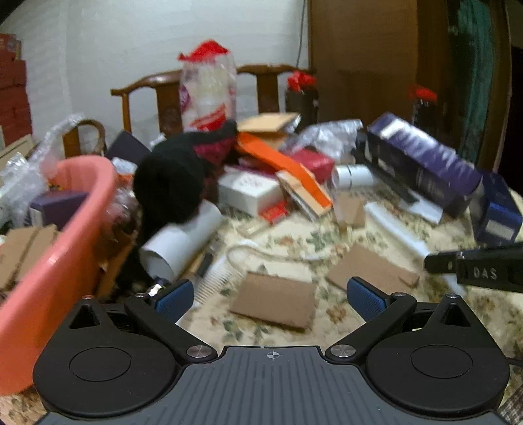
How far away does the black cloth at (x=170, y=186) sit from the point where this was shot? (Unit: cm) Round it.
21
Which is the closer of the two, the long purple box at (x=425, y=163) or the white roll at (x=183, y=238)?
white roll
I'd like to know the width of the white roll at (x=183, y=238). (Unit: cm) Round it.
4
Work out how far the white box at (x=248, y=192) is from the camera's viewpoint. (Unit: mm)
298
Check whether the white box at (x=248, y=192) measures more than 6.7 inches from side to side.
no
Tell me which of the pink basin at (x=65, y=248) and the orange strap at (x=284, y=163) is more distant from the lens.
orange strap
